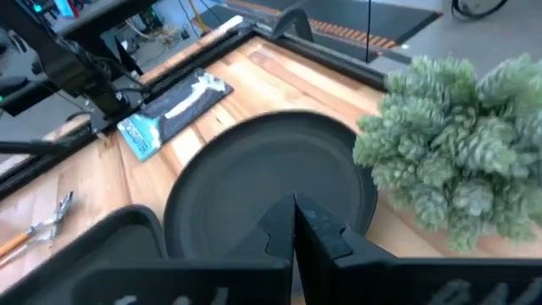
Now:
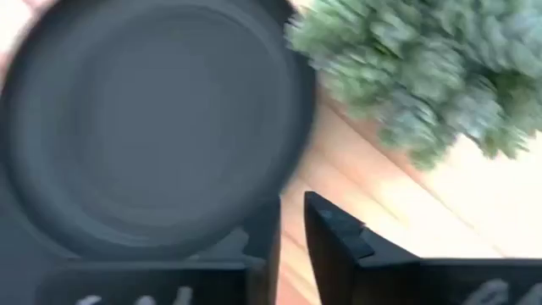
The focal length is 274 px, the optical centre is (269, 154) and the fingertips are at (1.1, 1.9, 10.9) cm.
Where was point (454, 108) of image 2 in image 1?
[457, 195]
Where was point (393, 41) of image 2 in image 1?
[410, 155]
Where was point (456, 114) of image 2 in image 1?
[459, 199]
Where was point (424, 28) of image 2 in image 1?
[430, 149]
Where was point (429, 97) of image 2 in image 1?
[434, 185]
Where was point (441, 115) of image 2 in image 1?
[451, 202]
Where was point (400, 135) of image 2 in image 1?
[422, 213]
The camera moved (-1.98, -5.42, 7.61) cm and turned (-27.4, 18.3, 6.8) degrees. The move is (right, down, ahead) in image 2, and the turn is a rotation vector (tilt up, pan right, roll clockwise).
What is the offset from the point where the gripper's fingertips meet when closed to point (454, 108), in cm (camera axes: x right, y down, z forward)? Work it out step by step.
In image 1: (457, 195)
Lens distortion: small
Corrected for the turn = (457, 195) rotated by (27.4, -18.3, -6.8) degrees = (350, 47)
Shift in x = 350 − 454 = -104 px
Pixels from centre = 350 − 269 = 81 px
Depth = (focal length × move right − pixels from centre × move ahead) / shift = (274 × (-1.98) − 81 × 7.61) / (-104) = (-542.52 − 616.41) / (-104) = -1158.93 / (-104) = 11.1 cm
Right of the camera = (x − centre x) × depth / focal length = (454 − 269) × 11.1 / 274 = 7.5 cm
Down from the camera = (y − centre y) × depth / focal length = (108 − 154) × 11.1 / 274 = -1.9 cm
Offset = (right, down, depth) − fingertips = (7.5, -1.9, 11.1) − (1.1, 1.9, 10.9) = (6.4, -3.8, 0.2) cm
Would the fingertips close on that exact spot? no
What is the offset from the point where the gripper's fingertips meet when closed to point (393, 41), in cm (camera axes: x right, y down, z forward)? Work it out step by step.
In image 1: (410, 155)
Lens distortion: small
Corrected for the turn = (410, 155) rotated by (27.4, -18.3, -6.8) degrees = (313, 7)
Shift in x = 313 − 393 = -80 px
Pixels from centre = 313 − 269 = 44 px
Depth = (focal length × move right − pixels from centre × move ahead) / shift = (274 × (-1.98) − 44 × 7.61) / (-80) = (-542.52 − 334.84) / (-80) = -877.36 / (-80) = 11.0 cm
Right of the camera = (x − centre x) × depth / focal length = (393 − 269) × 11.0 / 274 = 5.0 cm
Down from the camera = (y − centre y) × depth / focal length = (41 − 154) × 11.0 / 274 = -4.5 cm
Offset = (right, down, depth) − fingertips = (5.0, -4.5, 11.0) − (1.1, 1.9, 10.9) = (3.9, -6.4, 0.1) cm
Would the fingertips close on that exact spot? no
